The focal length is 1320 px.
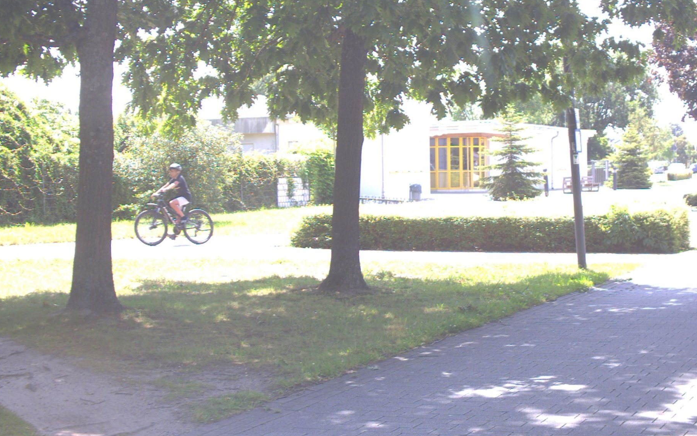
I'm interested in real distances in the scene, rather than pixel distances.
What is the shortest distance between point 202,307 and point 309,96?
421 cm

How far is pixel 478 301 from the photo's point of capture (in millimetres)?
15028

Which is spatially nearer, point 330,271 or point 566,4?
point 566,4

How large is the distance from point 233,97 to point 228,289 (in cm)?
359

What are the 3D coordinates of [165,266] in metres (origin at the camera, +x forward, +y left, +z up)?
(19.43, 2.71, -0.70)

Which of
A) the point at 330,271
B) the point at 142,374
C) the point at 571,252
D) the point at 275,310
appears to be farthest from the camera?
the point at 571,252

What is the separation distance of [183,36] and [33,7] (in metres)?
5.76

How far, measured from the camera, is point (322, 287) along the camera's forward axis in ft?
51.8

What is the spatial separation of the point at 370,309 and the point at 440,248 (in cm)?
940

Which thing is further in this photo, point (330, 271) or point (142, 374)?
point (330, 271)

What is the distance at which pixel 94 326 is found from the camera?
1252cm

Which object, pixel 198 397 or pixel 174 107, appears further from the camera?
pixel 174 107

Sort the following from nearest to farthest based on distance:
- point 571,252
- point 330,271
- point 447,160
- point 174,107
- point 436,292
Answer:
point 436,292, point 174,107, point 330,271, point 571,252, point 447,160

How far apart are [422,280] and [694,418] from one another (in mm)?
9970

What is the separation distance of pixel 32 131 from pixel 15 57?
1693 centimetres

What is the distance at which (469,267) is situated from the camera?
1954cm

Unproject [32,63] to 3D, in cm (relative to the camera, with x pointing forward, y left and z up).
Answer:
(1470, 353, 172)

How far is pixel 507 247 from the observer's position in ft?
77.5

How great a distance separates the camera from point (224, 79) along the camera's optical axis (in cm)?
1826

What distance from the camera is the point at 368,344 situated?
11805 millimetres

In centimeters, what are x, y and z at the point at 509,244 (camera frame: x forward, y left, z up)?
(2367, -290, -47)

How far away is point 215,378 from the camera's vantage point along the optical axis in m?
10.2

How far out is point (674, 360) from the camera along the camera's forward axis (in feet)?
34.7
